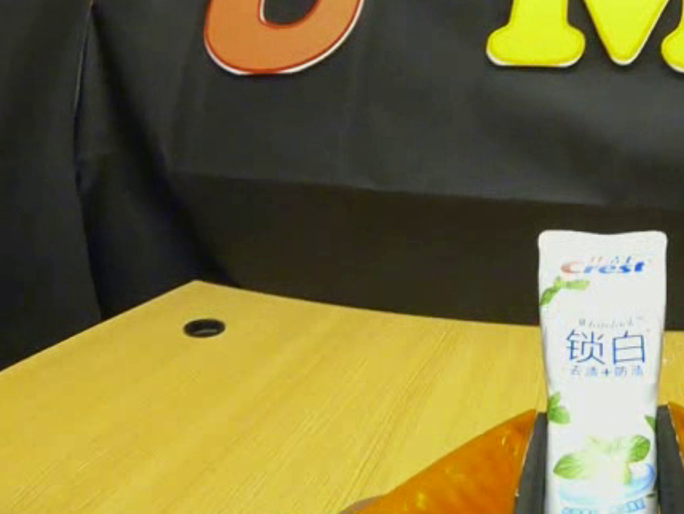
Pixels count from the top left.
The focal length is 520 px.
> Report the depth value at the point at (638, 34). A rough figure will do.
42 cm
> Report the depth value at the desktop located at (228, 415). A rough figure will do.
44 cm
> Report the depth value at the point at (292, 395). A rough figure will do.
48 cm
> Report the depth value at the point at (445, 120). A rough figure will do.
54 cm
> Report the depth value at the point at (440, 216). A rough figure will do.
57 cm
